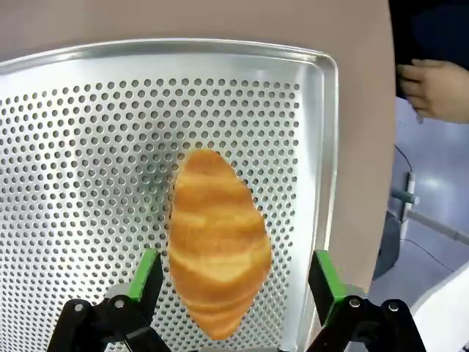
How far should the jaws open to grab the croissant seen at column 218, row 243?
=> approximately 65mm
